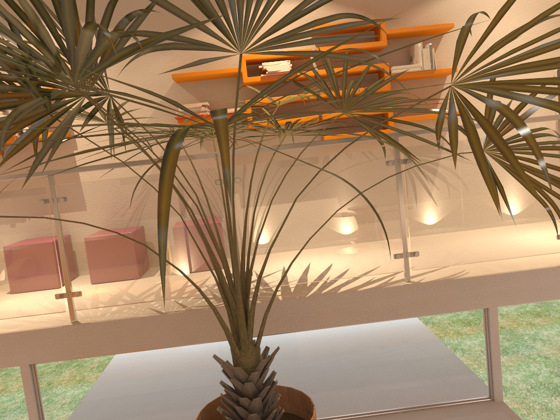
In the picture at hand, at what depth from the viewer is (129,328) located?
2.82m

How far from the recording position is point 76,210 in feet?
9.09

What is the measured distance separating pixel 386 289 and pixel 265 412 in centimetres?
105

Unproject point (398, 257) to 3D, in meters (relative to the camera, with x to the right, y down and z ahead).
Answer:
(0.70, 0.28, 2.88)

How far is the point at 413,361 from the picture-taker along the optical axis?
9.72 ft

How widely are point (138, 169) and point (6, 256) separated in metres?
1.56

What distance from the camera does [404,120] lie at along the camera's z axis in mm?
4018

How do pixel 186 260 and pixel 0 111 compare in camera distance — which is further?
pixel 0 111

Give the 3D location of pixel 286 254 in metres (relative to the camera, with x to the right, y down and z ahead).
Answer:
(0.04, 0.26, 2.85)

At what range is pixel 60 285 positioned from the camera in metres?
2.81

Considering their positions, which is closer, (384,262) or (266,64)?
(384,262)

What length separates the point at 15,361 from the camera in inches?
110

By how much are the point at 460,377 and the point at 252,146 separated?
7.88ft

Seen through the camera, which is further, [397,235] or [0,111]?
[0,111]

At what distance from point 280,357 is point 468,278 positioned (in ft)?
4.01

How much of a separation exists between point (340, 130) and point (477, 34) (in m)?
1.44

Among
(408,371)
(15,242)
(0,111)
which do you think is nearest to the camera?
(15,242)

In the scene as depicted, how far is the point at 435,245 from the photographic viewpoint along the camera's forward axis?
2891 mm

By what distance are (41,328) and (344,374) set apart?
180 cm

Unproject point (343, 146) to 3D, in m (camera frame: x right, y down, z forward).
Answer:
(0.55, -0.56, 4.23)

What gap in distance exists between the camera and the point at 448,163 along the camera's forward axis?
2845 millimetres

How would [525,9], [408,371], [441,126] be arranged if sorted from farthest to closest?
[525,9] → [408,371] → [441,126]

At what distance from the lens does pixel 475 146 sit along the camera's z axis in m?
1.33
